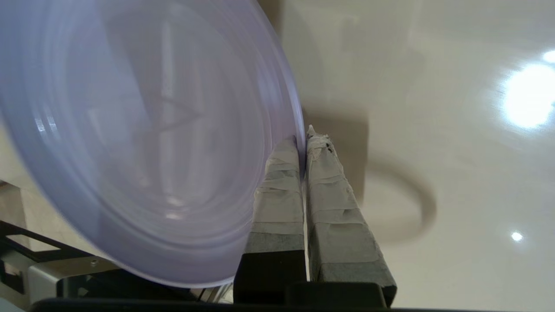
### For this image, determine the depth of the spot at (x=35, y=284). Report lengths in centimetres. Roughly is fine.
Around 41 centimetres.

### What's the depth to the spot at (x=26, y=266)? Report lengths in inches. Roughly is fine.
Around 16 inches.

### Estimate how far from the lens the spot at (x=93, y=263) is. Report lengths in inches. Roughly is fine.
Around 17 inches.

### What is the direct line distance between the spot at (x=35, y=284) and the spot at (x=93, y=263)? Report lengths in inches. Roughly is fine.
Around 3 inches.

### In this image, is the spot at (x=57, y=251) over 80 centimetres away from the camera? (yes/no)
No.

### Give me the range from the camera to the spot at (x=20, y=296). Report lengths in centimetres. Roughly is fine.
Around 45 centimetres.

